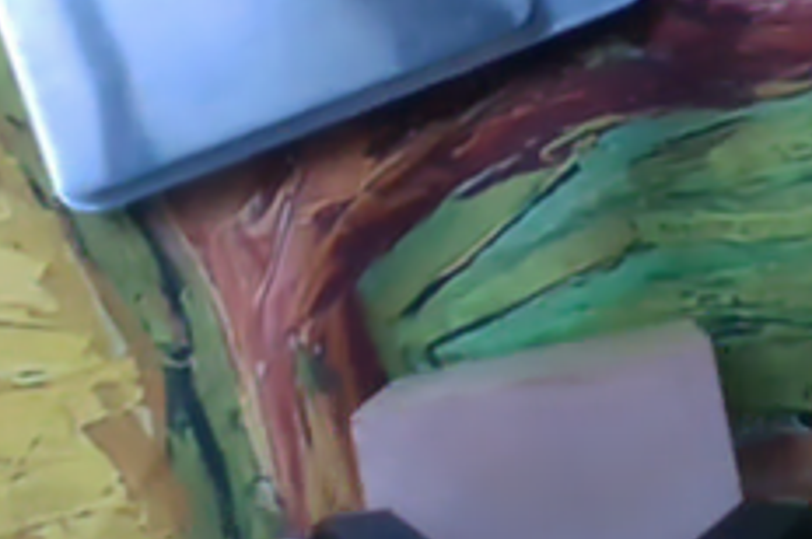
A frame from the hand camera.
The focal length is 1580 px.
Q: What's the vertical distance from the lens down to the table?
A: 317 millimetres
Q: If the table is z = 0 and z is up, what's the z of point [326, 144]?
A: 0 millimetres
